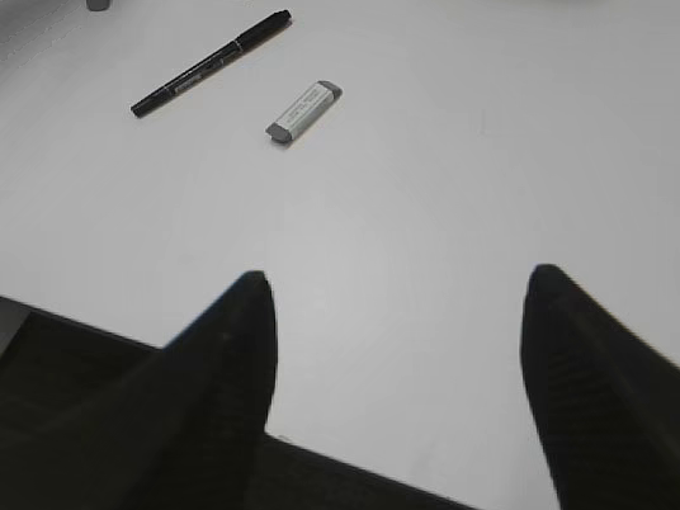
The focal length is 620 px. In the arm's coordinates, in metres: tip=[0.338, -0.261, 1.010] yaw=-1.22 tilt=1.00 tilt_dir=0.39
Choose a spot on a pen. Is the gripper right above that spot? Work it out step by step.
Pen: at (277, 20)
Spot straight below the gripper: (423, 484)
Gap right in the image ~ -0.103 m
Gap up in the image ~ 0.326 m
Image right, in the arm's axes = (cos(yaw), sin(yaw)) = (cos(-1.22), sin(-1.22)) = (0.344, -0.939)
Image up, in the arm's axes = (-sin(yaw), cos(yaw)) = (0.939, 0.344)
Move = gap right * image right + gap up * image up = -0.103 * (0.344, -0.939) + 0.326 * (0.939, 0.344) = (0.271, 0.209) m
Target = tip + move = (0.338, -0.261) + (0.271, 0.209) = (0.609, -0.052) m
Length of the move = sqrt(0.271**2 + 0.209**2) = 0.342 m
Lined up (within 0.02 m)? 0.342 >= 0.02, so no
